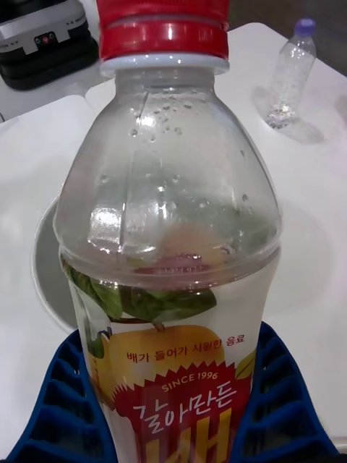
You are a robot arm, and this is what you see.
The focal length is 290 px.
Seen from the camera, the bottle seen at <294, 65> lies at a depth of 20 inches.
